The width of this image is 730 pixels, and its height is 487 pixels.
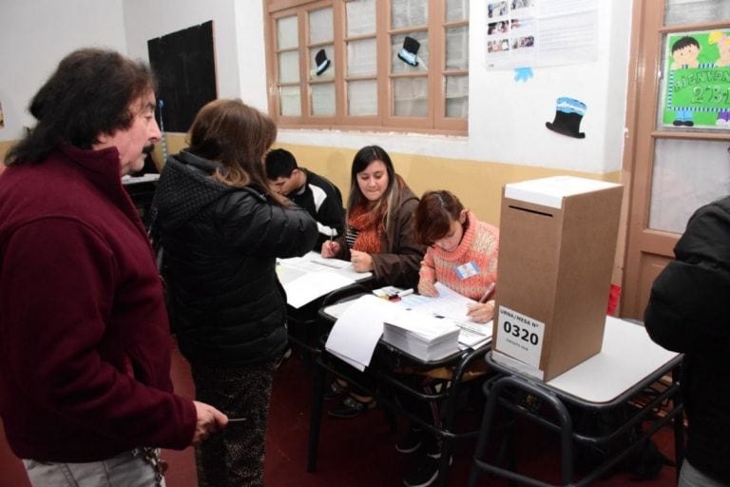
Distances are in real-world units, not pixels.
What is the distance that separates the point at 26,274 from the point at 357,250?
72.8 inches

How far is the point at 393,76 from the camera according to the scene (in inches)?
132

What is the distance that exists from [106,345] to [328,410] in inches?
72.0

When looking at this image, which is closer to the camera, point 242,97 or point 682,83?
point 682,83

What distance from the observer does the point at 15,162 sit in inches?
39.7

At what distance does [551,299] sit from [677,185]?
1315 millimetres

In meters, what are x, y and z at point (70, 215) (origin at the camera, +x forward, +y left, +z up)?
(0.90, 0.47, 0.04)

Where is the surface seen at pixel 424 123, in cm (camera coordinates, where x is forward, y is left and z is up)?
(319, -34, 68)

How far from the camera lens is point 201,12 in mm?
4500

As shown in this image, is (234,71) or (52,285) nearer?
(52,285)

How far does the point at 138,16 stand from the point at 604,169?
4925 millimetres

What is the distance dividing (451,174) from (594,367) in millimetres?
1628

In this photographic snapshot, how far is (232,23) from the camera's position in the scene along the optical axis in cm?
416

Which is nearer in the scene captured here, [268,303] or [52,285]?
[52,285]

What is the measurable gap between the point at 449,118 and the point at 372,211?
839mm

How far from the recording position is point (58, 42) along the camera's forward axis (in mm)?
5492

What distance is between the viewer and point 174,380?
119 inches

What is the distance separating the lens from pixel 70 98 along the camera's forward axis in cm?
99

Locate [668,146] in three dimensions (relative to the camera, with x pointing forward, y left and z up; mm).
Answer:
(2270, -1222, 392)

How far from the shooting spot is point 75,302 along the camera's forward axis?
89cm

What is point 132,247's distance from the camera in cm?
101

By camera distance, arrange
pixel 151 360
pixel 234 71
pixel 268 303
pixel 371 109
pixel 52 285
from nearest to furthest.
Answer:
1. pixel 52 285
2. pixel 151 360
3. pixel 268 303
4. pixel 371 109
5. pixel 234 71

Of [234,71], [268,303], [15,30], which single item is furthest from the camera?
[15,30]
